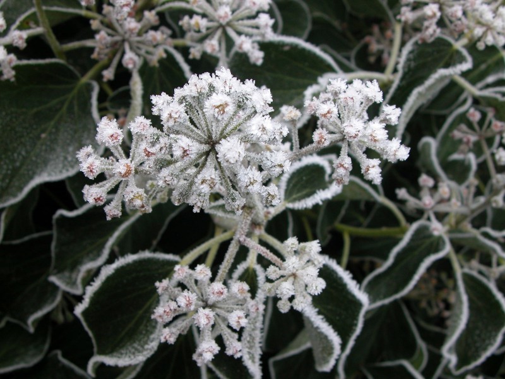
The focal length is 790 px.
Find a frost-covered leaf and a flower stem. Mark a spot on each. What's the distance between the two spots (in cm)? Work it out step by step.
Frost-covered leaf: pixel (97, 240), depth ≈ 29.4 cm
Flower stem: pixel (206, 247), depth ≈ 26.2 cm
Difference across the image ≈ 4.2 cm
Depth difference = 29.4 - 26.2 = 3.2 cm
Total distance = √(difference across the image² + depth difference²) = √(4.2² + 3.2²) = 5.3 cm
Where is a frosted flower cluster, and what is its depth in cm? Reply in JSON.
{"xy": [192, 150], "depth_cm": 21.0}
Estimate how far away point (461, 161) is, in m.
0.366
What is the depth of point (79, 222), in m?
0.293
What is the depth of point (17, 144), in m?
0.279
